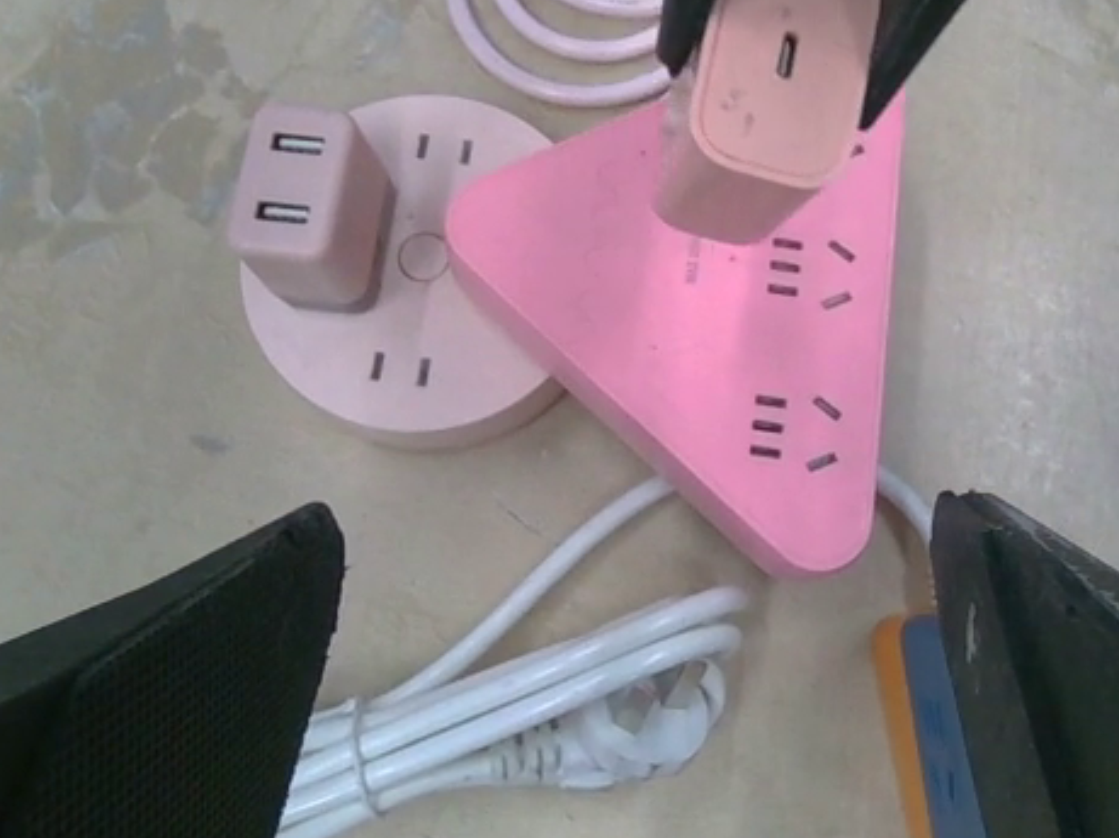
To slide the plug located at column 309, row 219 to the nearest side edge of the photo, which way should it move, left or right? left
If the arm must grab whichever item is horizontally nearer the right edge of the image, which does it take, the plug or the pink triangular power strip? the pink triangular power strip
